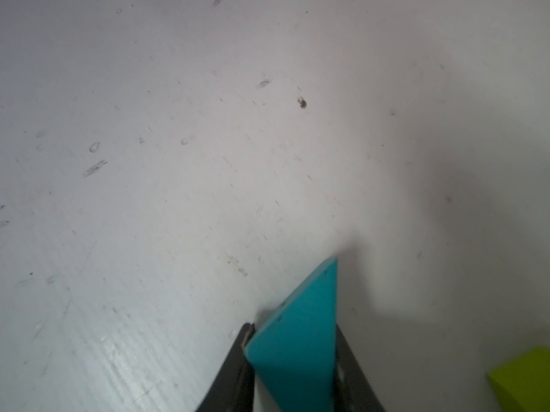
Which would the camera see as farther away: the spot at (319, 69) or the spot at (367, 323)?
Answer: The spot at (319, 69).
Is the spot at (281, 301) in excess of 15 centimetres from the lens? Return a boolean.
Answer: False
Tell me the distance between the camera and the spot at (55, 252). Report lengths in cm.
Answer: Approximately 11.0 centimetres.
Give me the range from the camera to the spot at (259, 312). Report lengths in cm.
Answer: Approximately 10.2 centimetres.
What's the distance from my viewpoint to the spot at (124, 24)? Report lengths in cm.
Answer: Approximately 14.0 centimetres.
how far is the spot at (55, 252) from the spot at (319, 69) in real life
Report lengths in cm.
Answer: Approximately 15.6 centimetres.
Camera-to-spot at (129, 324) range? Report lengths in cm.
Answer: Approximately 10.2 centimetres.
